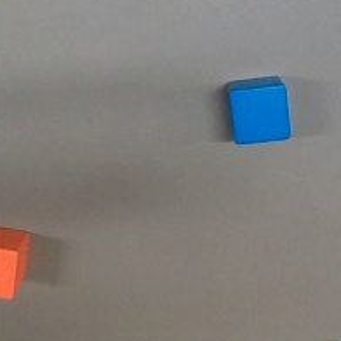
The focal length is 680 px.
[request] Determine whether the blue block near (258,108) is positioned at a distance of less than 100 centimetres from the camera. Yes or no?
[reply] Yes.
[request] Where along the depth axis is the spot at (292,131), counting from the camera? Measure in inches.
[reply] About 25.1 inches.
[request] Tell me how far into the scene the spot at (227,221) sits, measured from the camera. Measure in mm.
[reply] About 666 millimetres.
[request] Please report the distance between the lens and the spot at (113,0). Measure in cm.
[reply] About 60.9 centimetres.
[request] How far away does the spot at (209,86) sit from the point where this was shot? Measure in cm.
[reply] About 62.8 centimetres.
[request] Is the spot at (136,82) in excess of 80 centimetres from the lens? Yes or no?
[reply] No.
